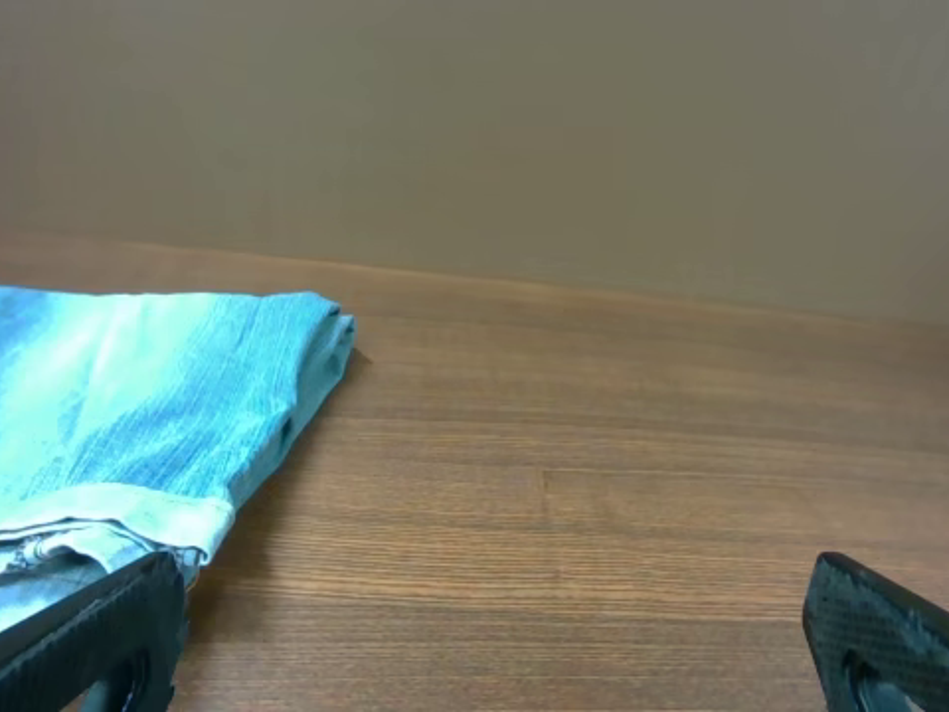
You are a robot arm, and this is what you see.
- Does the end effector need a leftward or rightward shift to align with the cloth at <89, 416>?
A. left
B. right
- A
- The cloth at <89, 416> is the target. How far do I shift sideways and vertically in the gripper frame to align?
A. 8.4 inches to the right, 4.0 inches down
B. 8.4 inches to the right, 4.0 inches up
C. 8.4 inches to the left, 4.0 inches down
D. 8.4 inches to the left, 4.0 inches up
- C
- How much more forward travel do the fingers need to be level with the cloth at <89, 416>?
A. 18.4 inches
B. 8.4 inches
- B
